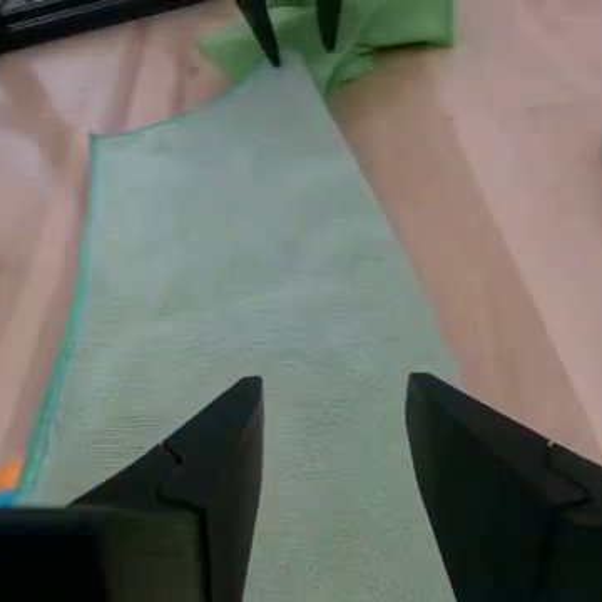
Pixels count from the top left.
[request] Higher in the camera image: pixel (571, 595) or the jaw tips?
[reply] the jaw tips
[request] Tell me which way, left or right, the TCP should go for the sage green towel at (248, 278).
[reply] left
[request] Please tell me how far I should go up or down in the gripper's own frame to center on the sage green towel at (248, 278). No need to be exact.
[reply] 0.04 m down
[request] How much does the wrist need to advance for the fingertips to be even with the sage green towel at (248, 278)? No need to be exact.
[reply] roughly 0.19 m
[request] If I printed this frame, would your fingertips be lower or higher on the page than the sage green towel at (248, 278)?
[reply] lower
